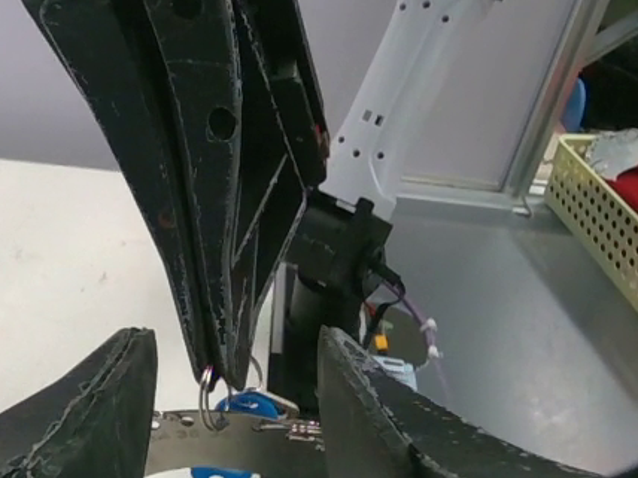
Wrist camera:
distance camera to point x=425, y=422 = 9.0 centimetres
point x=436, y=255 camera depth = 73.3 centimetres
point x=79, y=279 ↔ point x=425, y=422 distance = 56.1 centimetres
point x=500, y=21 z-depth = 73.7 centimetres
